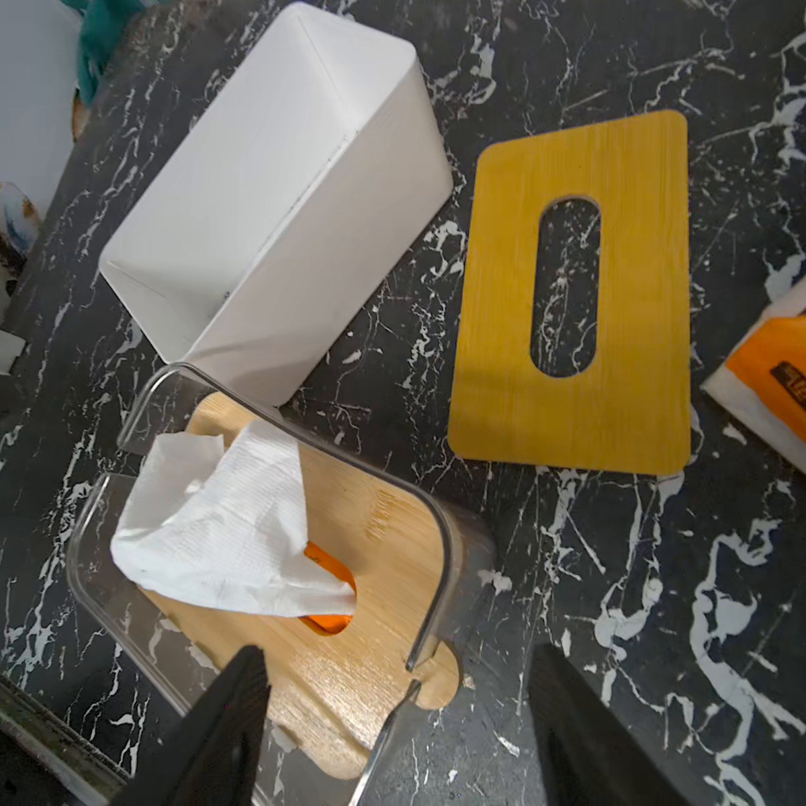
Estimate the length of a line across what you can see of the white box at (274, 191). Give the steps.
True size ~ 15.9 cm
Endpoints: (192, 130), (385, 274)
Size in pixels = sqrt((385 - 192)**2 + (274 - 130)**2) = 241 px
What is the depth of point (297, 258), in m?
0.259
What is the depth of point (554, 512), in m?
0.245
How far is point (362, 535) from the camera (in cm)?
19.7
